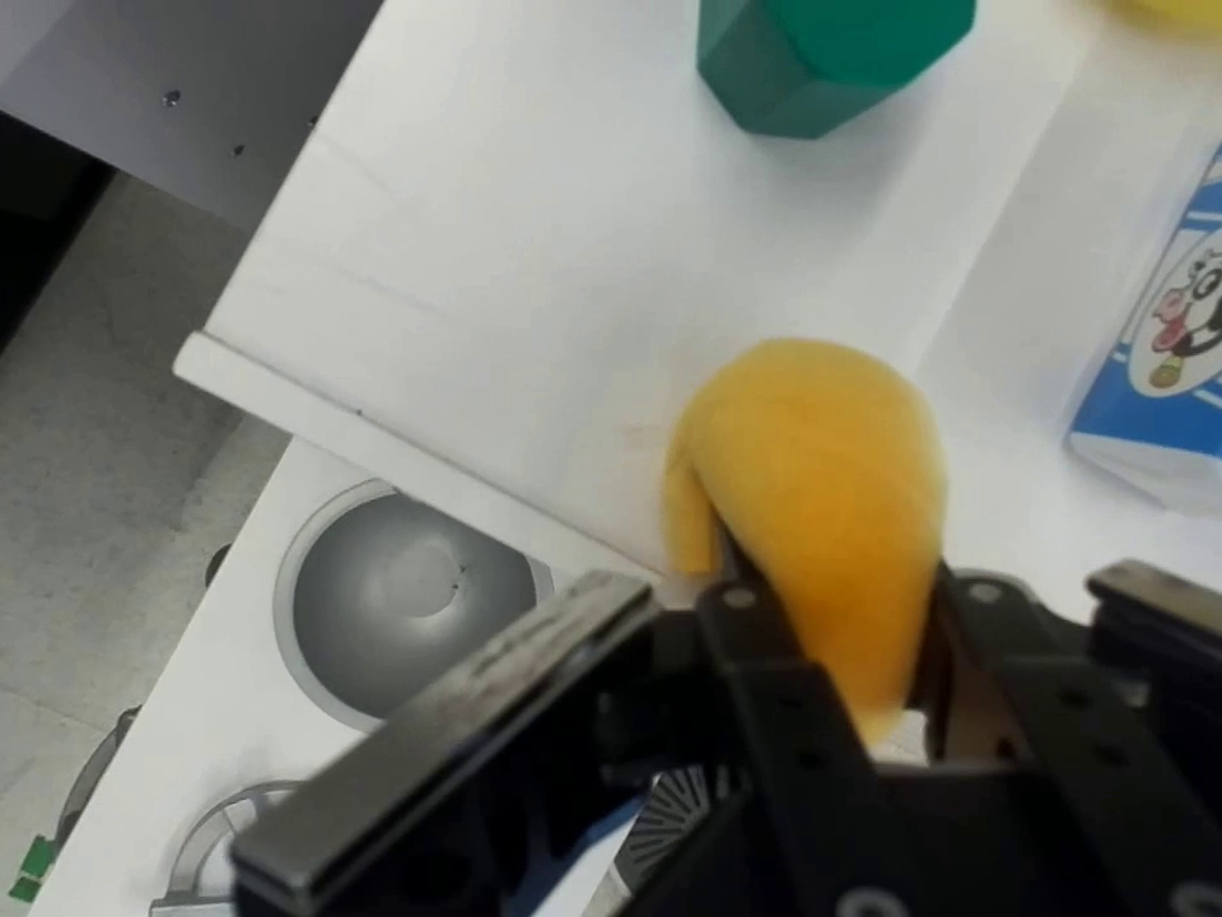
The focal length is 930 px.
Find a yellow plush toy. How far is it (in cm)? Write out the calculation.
Position in the image: (824, 447)
Edge pixels: (694, 396), (928, 598)
Apparent span = √((928 - 694)² + (598 - 396)²) = 309 px
Physical span ≈ 5.3 cm
Depth = focal length × physical span / apparent span = 930 × 5.3 / 309 = 16.0 cm
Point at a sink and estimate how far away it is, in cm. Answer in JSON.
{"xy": [399, 625], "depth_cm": 60.3}
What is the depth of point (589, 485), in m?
0.187
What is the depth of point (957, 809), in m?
0.089
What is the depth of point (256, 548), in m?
0.552
